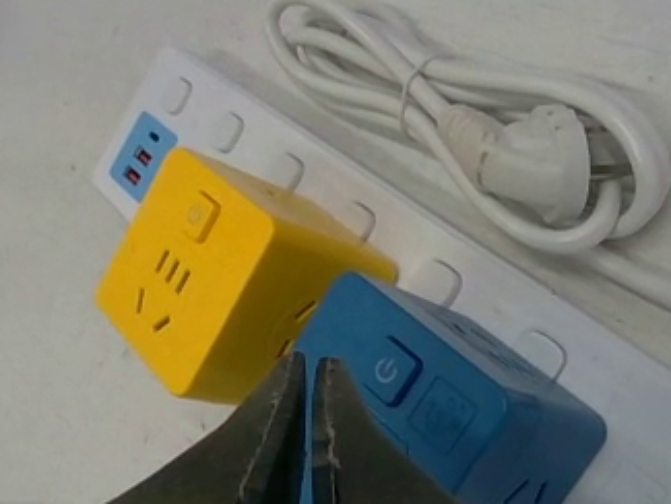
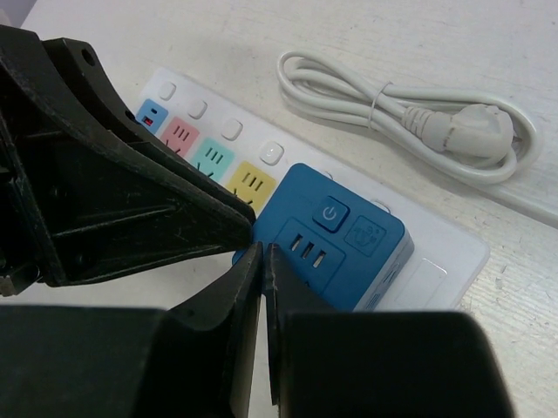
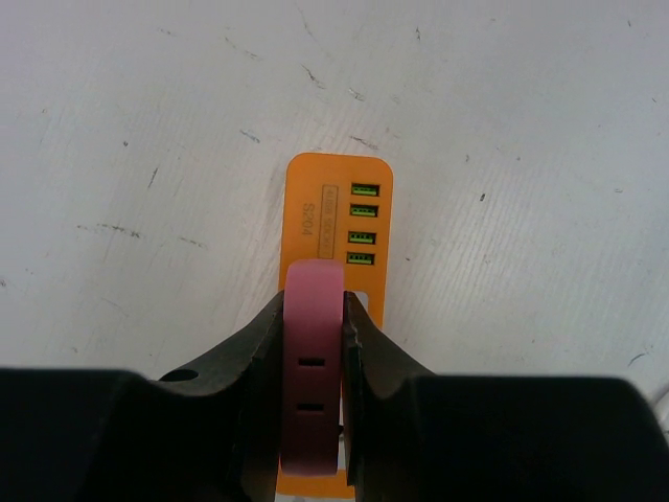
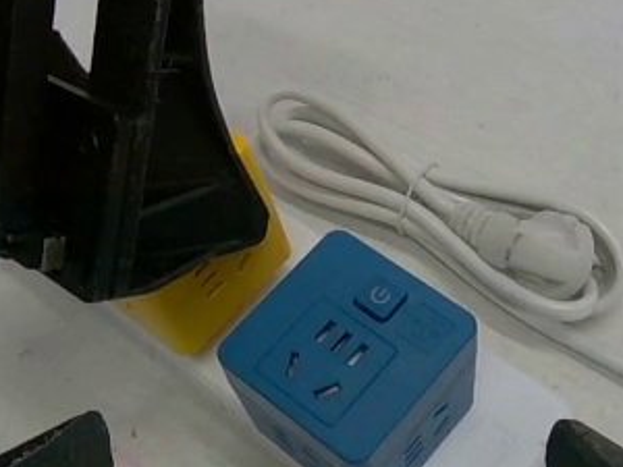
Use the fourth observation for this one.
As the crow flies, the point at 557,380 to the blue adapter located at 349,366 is 11.6 centimeters.
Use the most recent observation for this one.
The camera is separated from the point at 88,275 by 20.7 centimeters.
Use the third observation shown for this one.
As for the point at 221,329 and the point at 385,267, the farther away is the point at 221,329.
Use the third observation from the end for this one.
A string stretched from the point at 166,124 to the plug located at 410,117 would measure 19.2 centimeters.
